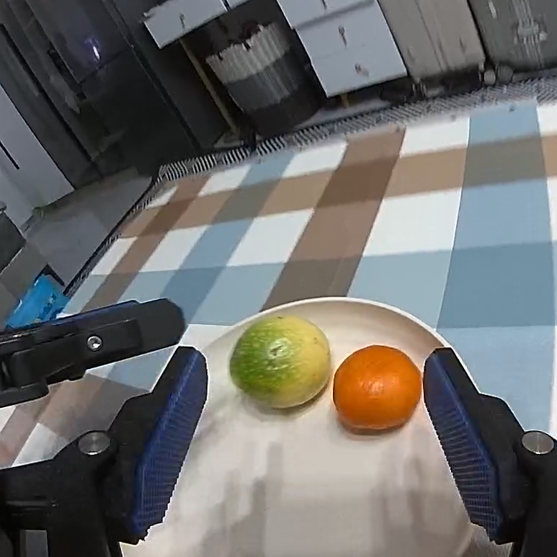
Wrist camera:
Question: is the green fruit thinner than 10 centimeters across
Yes or no?
Answer: yes

Question: What distance separates the orange from the camera? No need to be exact.
Answer: 20 centimeters

Question: Compute the depth of the plate in camera coordinates. No need to be exact.
Answer: 18 centimeters

Question: What's the straight distance from the plate at (303,537) over to the orange at (375,381)? No need to be exact.
Answer: 9 centimeters

